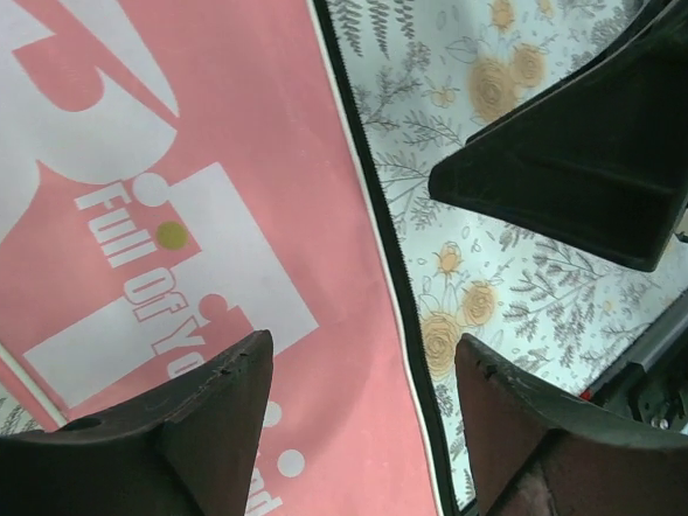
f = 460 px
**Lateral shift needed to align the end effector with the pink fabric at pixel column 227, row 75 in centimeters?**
Left 6 cm.

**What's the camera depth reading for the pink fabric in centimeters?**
19 cm.

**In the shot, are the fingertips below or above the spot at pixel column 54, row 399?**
Above.

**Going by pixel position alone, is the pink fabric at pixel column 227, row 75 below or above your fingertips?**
Above.

